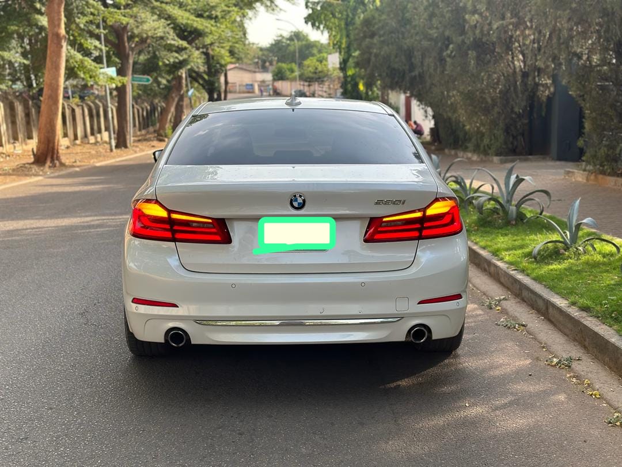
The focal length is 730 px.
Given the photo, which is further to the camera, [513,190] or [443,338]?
[513,190]

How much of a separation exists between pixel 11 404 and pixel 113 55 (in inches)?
1349

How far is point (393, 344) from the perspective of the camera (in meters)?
4.94

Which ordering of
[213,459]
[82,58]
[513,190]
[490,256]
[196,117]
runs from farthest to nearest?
[82,58], [513,190], [490,256], [196,117], [213,459]

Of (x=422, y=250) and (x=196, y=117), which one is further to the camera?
(x=196, y=117)

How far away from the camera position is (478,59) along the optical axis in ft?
63.2

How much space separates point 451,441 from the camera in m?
3.43

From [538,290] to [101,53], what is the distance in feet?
100

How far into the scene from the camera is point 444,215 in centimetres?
394

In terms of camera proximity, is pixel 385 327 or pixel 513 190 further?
pixel 513 190

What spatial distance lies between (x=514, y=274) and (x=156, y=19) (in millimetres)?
28701

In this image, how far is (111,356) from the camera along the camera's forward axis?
185 inches

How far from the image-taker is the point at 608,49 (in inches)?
480

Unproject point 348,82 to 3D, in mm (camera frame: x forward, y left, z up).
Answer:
(43781, -2265, 9078)

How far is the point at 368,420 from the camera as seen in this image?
3691 millimetres

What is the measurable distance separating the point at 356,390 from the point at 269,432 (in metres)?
0.73

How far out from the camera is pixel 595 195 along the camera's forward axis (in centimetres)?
1169

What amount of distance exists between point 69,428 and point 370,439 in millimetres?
1484

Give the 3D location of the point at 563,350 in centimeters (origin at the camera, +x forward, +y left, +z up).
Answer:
(471, -163, -75)

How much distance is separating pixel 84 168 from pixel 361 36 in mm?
12061

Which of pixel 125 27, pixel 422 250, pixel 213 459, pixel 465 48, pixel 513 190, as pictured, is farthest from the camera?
pixel 125 27

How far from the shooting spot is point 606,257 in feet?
21.7

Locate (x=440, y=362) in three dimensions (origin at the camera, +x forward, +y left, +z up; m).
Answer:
(4.56, -0.81, -0.80)
